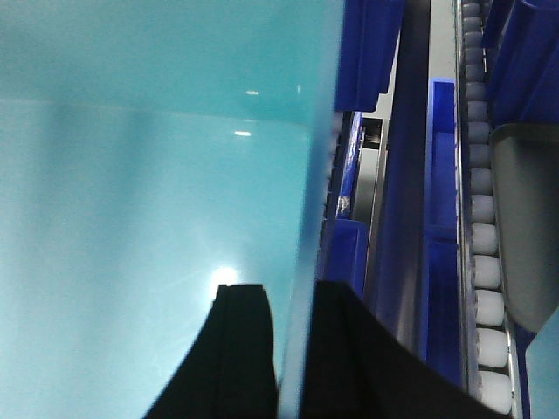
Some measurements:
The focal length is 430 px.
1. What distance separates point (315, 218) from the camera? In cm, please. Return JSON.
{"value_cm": 10.3}
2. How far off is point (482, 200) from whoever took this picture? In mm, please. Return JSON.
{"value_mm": 457}
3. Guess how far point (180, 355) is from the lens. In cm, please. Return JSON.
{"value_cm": 19.1}
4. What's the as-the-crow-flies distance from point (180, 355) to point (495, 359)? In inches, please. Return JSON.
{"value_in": 11.3}
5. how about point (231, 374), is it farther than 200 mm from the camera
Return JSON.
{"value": false}
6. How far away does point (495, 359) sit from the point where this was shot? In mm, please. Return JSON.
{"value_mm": 359}
